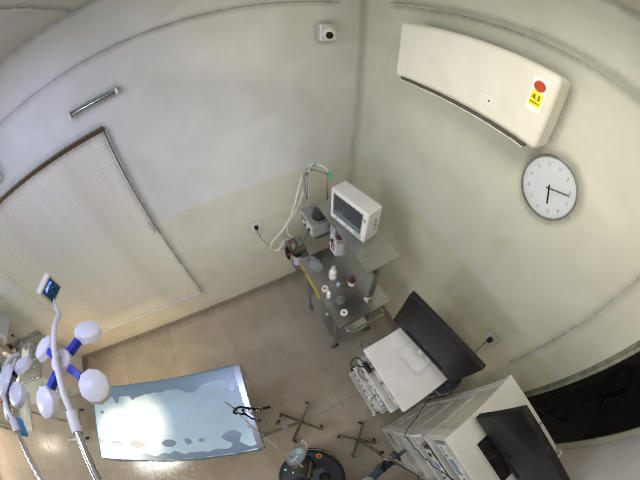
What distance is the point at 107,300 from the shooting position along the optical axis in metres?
1.829

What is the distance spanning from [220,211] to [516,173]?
199.6cm

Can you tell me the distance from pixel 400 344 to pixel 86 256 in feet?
8.078

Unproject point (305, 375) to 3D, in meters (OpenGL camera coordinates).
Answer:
(-0.150, -1.397, -2.357)

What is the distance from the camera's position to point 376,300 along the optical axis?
6.298 ft

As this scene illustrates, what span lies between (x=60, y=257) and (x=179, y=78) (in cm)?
168.6

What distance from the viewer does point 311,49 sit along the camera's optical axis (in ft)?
4.324

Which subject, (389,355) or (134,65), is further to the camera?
(389,355)

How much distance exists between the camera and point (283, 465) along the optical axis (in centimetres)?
157.2

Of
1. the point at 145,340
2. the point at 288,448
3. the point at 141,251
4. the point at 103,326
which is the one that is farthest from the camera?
the point at 145,340

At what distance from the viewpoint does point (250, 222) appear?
2172 mm

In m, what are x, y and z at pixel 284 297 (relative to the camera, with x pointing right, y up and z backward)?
(-0.422, -0.684, -2.942)

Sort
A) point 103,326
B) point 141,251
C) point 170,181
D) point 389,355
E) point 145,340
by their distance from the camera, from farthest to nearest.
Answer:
point 145,340 > point 103,326 > point 141,251 > point 170,181 > point 389,355

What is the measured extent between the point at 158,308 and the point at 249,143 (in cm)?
198.4

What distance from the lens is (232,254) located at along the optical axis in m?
2.340

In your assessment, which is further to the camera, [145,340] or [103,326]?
[145,340]

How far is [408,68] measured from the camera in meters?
1.006

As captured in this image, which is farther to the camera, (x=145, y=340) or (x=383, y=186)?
(x=145, y=340)

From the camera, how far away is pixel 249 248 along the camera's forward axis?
94.47 inches

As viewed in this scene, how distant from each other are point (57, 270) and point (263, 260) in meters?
2.101

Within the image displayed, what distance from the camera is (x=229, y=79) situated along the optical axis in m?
1.244

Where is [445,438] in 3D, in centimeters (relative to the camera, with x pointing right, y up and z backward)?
(55.6, -87.9, -78.1)

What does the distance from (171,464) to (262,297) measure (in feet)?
7.618
